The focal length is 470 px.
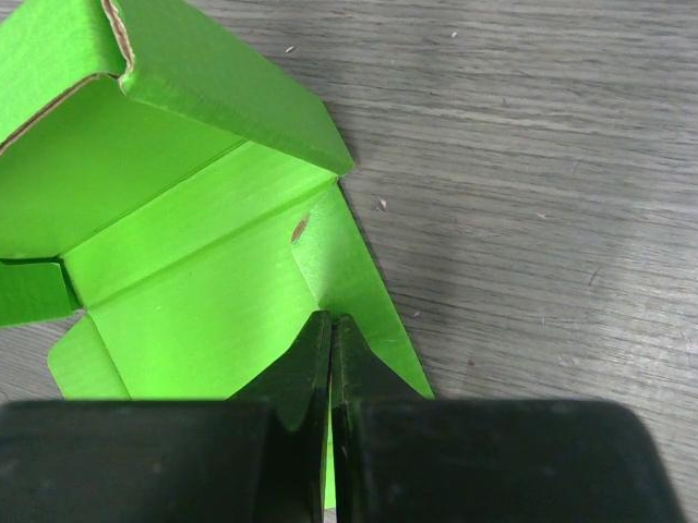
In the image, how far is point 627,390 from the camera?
0.132 metres

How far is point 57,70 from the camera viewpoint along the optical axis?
7.5cm

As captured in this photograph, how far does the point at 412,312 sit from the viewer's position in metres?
0.146

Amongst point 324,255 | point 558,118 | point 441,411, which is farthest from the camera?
point 324,255

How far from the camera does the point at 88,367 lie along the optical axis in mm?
186

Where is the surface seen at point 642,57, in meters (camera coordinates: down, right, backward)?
(-0.050, 0.072, -0.116)

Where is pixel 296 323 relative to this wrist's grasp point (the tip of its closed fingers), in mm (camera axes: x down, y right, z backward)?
(1, -11, -8)

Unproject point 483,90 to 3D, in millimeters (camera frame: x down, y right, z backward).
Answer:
(-46, 36, -128)

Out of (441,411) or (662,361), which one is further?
(662,361)

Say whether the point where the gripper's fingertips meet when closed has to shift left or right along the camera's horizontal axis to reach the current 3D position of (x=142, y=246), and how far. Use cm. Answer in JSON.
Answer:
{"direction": "left", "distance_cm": 6.8}

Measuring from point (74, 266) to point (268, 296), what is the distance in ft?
0.264

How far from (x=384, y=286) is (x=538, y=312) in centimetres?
4.5

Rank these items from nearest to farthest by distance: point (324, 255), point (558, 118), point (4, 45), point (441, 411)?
point (441, 411) < point (4, 45) < point (558, 118) < point (324, 255)

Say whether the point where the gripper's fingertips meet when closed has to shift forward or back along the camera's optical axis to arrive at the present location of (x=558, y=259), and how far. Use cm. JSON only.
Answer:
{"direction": "back", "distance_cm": 1.8}

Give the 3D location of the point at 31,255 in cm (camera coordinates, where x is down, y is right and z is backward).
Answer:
(-0.2, -11.2, -16.2)

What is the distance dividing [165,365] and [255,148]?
90 millimetres

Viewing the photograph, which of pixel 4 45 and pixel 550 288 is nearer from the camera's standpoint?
pixel 4 45

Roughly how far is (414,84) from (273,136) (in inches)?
1.98

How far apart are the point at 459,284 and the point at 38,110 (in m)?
0.110

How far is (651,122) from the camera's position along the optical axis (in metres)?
0.118

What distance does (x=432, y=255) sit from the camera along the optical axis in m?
0.140

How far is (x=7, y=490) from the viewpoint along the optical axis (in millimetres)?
30

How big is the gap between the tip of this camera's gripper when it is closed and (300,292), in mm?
14

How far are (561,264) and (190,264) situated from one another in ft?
0.389

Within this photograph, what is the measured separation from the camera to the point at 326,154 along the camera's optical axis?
0.410 feet

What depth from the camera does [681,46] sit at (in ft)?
0.374

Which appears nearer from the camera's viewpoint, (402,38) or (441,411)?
(441,411)
